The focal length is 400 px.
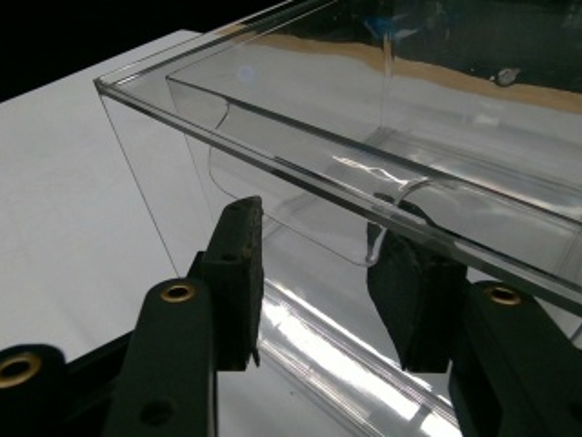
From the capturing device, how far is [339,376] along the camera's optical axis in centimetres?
16.6

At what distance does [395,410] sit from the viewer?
15.4cm

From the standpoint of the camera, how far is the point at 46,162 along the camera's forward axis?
31.8cm

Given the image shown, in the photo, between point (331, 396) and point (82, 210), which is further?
point (82, 210)

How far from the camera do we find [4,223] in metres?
0.265

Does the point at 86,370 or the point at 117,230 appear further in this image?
the point at 117,230

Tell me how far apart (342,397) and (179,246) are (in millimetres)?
95

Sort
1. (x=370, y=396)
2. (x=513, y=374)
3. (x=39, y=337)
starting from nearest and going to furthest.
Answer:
(x=513, y=374) < (x=370, y=396) < (x=39, y=337)

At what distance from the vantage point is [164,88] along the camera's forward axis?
14.7 centimetres

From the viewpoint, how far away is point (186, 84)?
15.3cm

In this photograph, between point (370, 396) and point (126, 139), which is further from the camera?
point (370, 396)

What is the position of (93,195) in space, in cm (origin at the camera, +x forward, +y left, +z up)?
(27.8, 14.0, 1.6)

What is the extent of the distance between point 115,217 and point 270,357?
0.485 feet

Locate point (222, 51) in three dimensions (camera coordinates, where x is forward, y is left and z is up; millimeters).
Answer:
(165, 29, 70)

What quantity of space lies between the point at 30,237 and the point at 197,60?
6.99 inches

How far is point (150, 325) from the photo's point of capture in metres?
0.063

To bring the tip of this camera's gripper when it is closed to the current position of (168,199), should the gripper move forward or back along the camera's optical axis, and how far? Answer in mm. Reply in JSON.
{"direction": "forward", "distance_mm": 44}

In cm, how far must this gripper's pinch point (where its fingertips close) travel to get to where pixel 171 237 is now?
8.7

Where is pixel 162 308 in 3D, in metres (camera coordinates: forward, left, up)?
(0.067, 0.022, -0.015)

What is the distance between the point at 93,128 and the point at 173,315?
345 millimetres

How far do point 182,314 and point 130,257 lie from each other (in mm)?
180

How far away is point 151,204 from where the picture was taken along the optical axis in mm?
162

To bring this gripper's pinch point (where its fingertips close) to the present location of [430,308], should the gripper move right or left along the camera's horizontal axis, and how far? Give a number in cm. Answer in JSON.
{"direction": "right", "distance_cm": 1.8}

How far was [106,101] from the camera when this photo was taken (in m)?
0.130

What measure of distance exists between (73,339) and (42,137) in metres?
0.239

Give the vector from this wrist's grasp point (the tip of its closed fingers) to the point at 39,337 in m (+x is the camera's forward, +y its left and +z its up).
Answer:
(0.081, 0.132, -0.053)

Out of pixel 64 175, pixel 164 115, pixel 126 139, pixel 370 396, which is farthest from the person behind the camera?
pixel 64 175
